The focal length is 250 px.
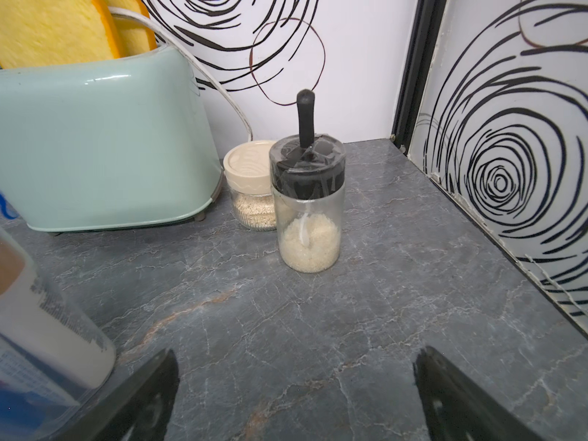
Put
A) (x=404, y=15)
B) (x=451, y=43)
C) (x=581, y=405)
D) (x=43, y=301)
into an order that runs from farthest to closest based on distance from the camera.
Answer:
(x=404, y=15)
(x=451, y=43)
(x=581, y=405)
(x=43, y=301)

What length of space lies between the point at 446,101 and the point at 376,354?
37.4cm

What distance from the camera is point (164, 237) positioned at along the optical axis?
0.295 metres

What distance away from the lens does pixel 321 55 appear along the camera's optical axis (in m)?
0.400

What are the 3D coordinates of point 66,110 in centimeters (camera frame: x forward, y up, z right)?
(21.1, 8.7, -19.3)

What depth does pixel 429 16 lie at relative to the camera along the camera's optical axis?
366 millimetres

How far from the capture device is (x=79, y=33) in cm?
21.2

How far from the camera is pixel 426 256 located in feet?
0.827

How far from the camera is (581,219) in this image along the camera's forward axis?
22.6 cm

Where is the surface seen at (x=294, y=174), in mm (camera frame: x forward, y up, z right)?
(180, 32, 0)

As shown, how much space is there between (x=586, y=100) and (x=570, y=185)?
0.069 metres

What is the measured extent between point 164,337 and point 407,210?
289 millimetres

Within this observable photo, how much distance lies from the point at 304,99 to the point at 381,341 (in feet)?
0.593

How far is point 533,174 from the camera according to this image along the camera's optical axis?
0.264 m

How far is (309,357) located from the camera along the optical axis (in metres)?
0.190

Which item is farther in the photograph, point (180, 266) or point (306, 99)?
point (180, 266)

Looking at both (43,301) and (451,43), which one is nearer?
(43,301)

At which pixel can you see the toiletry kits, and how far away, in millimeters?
(39, 316), 133 millimeters
